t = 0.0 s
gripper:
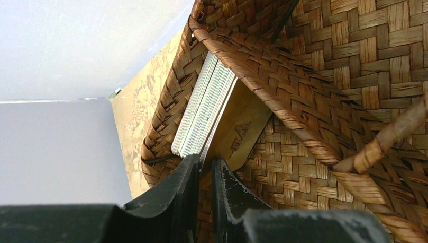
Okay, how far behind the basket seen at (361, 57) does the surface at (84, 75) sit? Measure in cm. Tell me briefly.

The surface at (84, 75) is 20.2 cm farther back.

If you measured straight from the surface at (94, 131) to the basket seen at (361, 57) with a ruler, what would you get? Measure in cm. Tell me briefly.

About 42.4 cm.

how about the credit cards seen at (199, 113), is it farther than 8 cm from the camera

yep

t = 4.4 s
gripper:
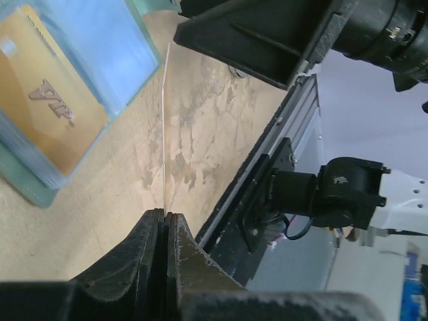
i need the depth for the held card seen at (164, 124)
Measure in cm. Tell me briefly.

It's 30.3 cm away.

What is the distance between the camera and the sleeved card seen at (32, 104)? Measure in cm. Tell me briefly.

Looks like 17.6 cm.

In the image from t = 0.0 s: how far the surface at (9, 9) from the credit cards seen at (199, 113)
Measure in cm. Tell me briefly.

Somewhere around 17.8 cm.

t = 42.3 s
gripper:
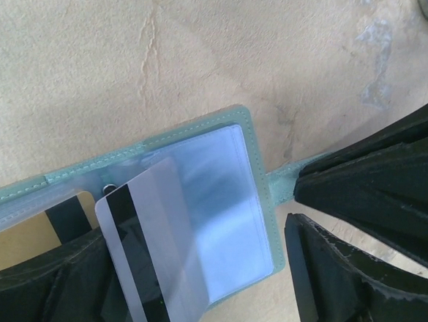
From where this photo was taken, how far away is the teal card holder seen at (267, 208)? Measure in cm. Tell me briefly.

It's roughly 18.0 cm from the lens.

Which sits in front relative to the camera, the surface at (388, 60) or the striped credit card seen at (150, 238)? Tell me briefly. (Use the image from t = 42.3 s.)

The striped credit card seen at (150, 238) is closest.

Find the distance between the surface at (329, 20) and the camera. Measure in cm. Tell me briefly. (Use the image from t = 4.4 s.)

About 19.5 cm from the camera.

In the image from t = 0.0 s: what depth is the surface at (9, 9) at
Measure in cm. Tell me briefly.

Estimated at 18.2 cm.

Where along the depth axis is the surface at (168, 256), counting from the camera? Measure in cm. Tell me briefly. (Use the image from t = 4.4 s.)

The surface at (168, 256) sits about 9.1 cm away.

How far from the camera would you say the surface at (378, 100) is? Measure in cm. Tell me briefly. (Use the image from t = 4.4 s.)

Somewhere near 67.8 cm.

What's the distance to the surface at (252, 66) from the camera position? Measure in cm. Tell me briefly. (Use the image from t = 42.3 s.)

16.7 cm or so.

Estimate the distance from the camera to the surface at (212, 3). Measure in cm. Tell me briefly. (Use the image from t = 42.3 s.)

Somewhere near 15.3 cm.

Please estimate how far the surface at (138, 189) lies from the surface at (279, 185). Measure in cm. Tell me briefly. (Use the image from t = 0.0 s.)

Straight line: 27.3 cm.

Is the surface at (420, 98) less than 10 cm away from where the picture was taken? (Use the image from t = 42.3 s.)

nope

